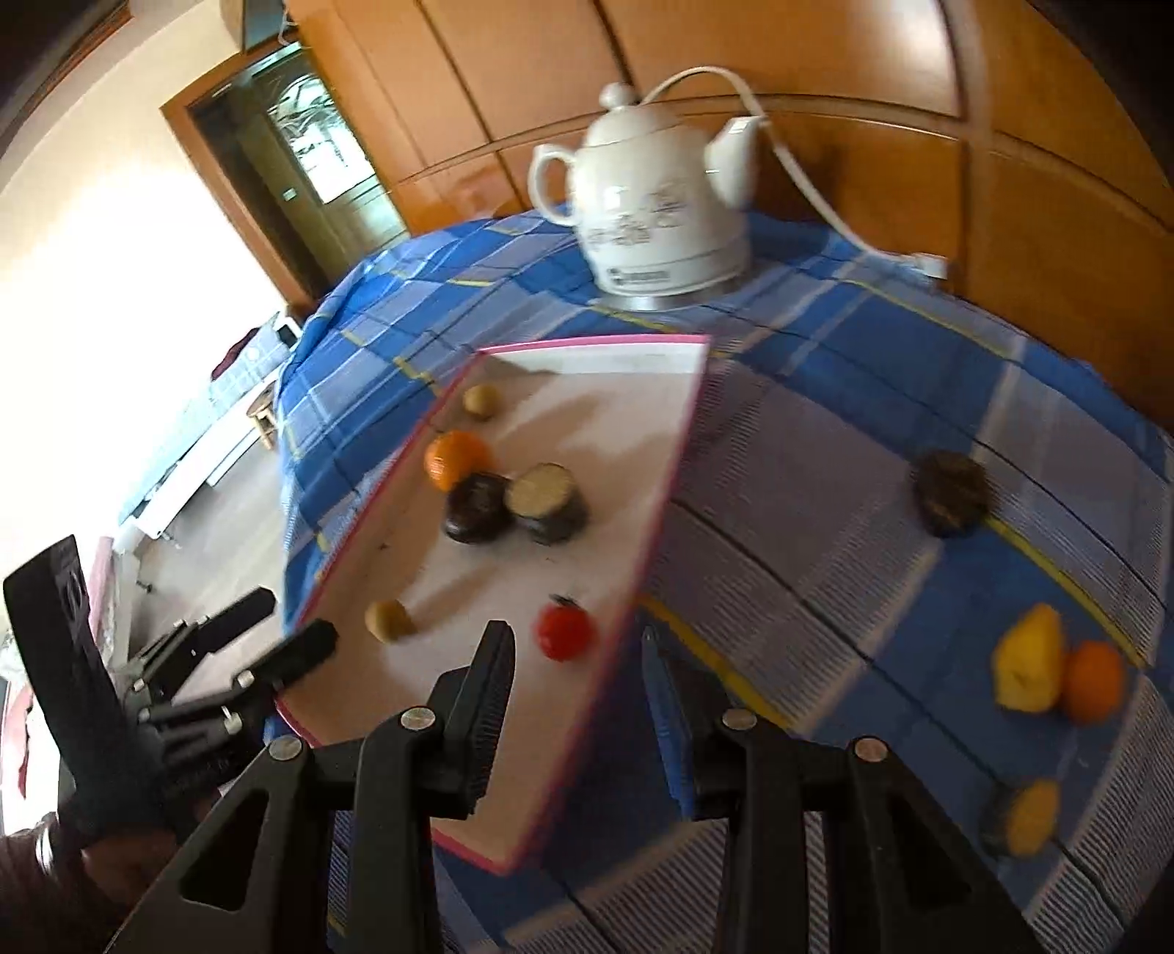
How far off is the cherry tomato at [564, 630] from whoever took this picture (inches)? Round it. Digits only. 7
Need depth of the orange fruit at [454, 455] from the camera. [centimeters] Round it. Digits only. 26
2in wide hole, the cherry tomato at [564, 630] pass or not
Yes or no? yes
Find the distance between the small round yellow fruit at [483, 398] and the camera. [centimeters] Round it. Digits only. 31
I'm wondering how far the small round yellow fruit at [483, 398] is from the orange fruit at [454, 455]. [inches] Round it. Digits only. 3
